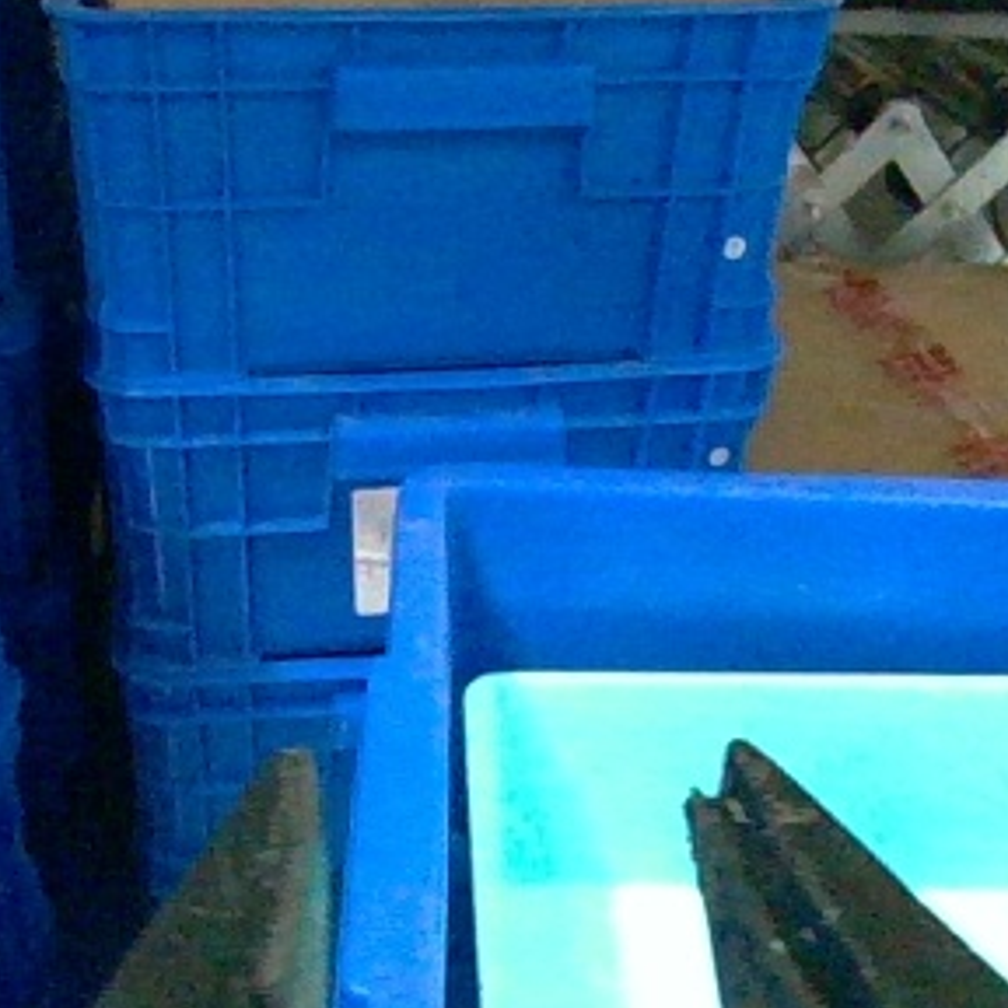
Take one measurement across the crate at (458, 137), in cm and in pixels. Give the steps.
Real size ≈ 29.6 cm
Edge pixels: (73, 120), (789, 153)
Size in pixels = √((789 - 73)² + (153 - 120)²) = 717 px
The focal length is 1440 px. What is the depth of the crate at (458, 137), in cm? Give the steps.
Distance = focal length · real size / size in pixels = 1440 · 29.6 / 717 = 59.4 cm
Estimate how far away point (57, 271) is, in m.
0.686
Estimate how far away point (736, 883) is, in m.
0.093
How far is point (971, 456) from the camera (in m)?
0.852
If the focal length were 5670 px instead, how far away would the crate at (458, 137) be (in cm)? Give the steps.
Distance = focal length · real size / size in pixels = 5670 · 29.6 / 717 = 234.1 cm
